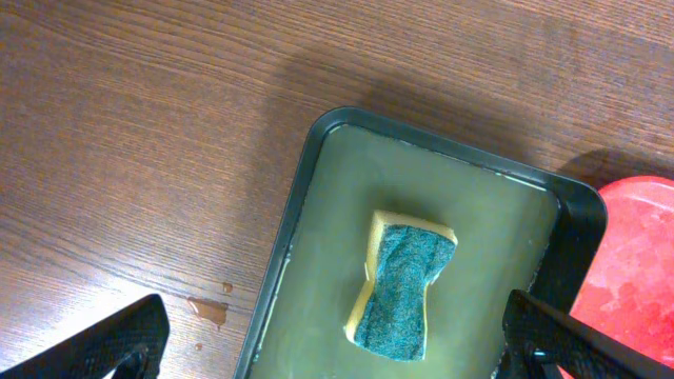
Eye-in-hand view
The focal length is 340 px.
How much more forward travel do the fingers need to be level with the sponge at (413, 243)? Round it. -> About 0.11 m.
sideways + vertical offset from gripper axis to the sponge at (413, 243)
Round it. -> Move 0.05 m right and 0.05 m down.
